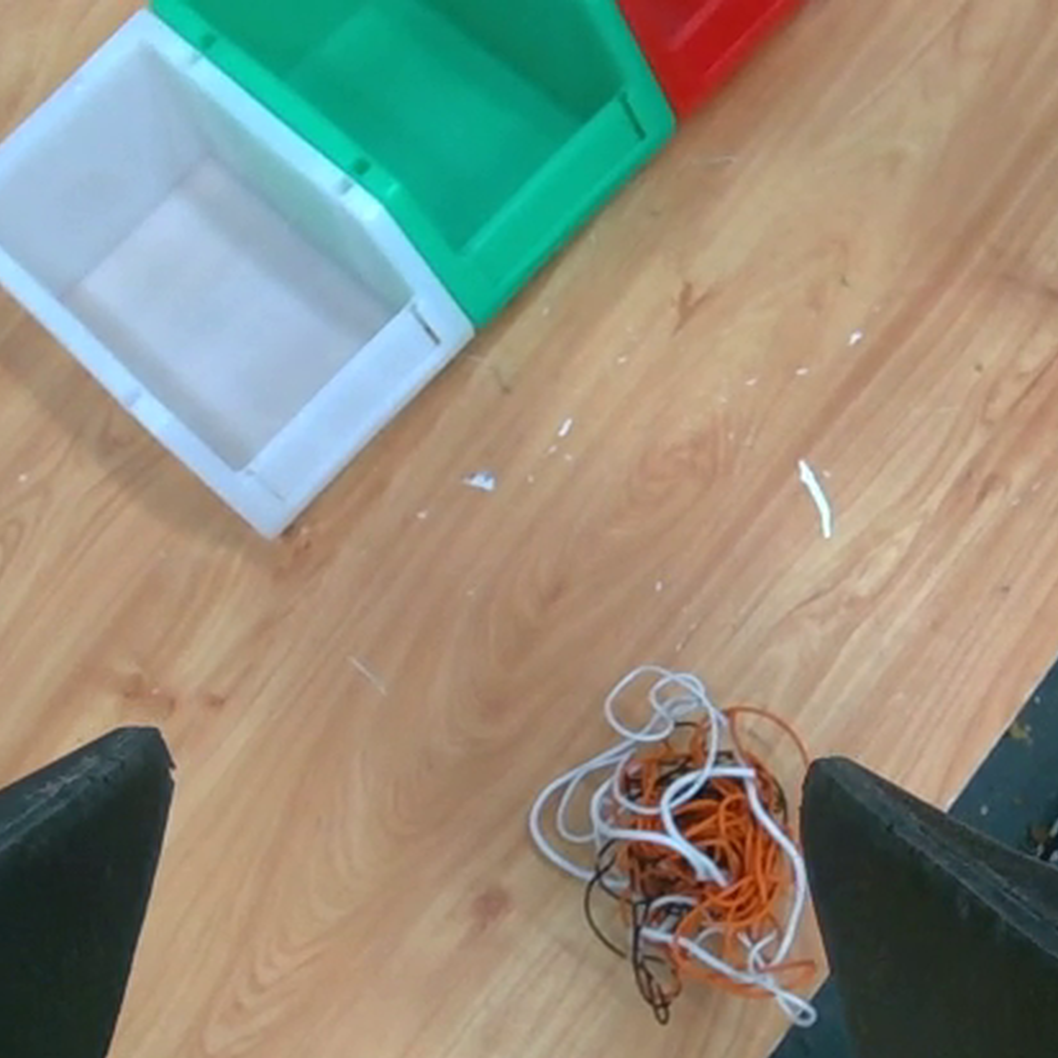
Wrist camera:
> How far from the camera would you say the white plastic bin at pixel x=198, y=254 is? (in inches) Just the number.
19.8
> To grasp the white plastic bin at pixel x=198, y=254, what opening width is needed? (in inches) Just the number.
4.6
> Straight-line distance, the red bin at pixel x=710, y=52 to the white plastic bin at pixel x=198, y=254? (in inches) Just the number.
9.4
